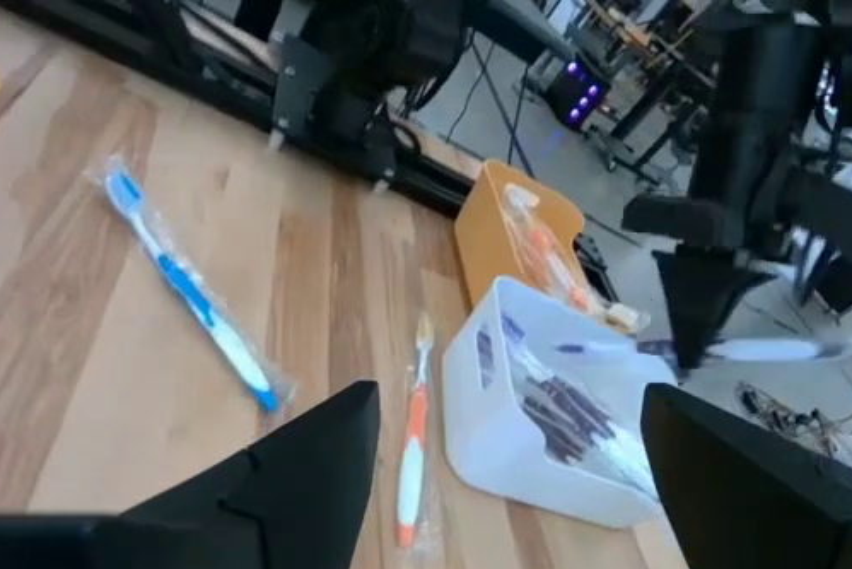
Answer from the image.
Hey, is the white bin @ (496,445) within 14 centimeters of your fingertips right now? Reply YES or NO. NO.
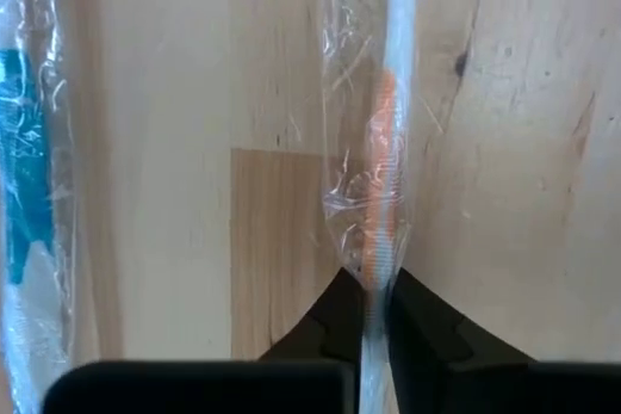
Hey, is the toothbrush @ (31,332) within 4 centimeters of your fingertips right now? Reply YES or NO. NO.
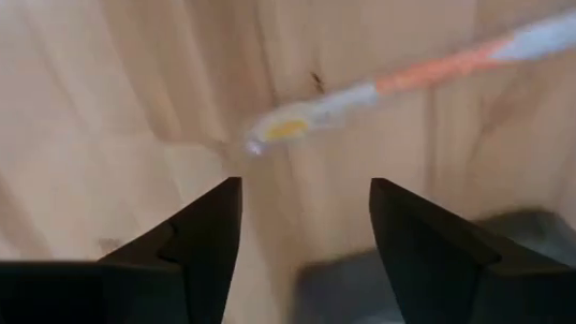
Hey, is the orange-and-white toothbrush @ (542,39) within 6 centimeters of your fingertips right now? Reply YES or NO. NO.
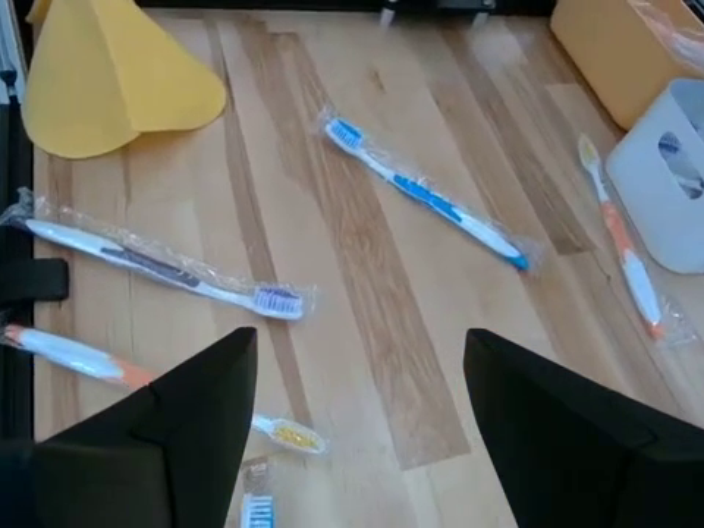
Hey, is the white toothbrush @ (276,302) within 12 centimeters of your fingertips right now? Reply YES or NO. NO.
